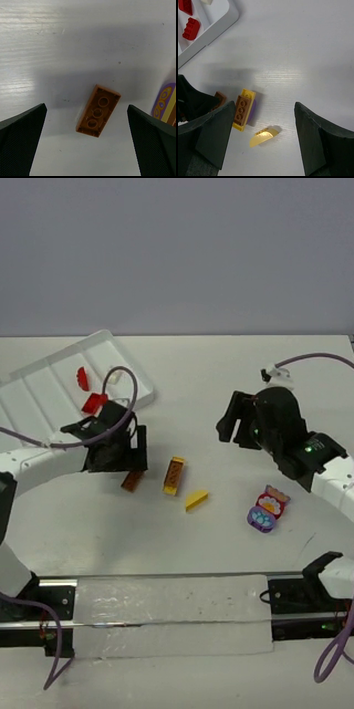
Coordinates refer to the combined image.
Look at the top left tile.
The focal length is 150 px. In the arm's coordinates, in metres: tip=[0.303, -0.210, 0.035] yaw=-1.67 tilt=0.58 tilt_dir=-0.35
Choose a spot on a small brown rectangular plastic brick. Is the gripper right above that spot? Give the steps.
Small brown rectangular plastic brick: pixel (98, 111)
Going straight down, the gripper lands at: (83, 96)
Error right in the image ≈ 0.018 m
Error up in the image ≈ -0.017 m
Image right, in the arm's axes = (cos(yaw), sin(yaw)) = (cos(-1.67), sin(-1.67)) = (-0.099, -0.995)
Image up, in the arm's axes = (-sin(yaw), cos(yaw)) = (0.995, -0.099)
Move = error right × image right + error up × image up = 0.018 × (-0.099, -0.995) + (-0.017) × (0.995, -0.099) = (-0.019, -0.016) m
New position = tip + move = (0.303, -0.210) + (-0.019, -0.016) = (0.284, -0.226) m
Length of the move = √((-0.019)² + (-0.016)²) = 0.025 m
Lined up (within 0.02 m)? 0.025 ≥ 0.02, so no
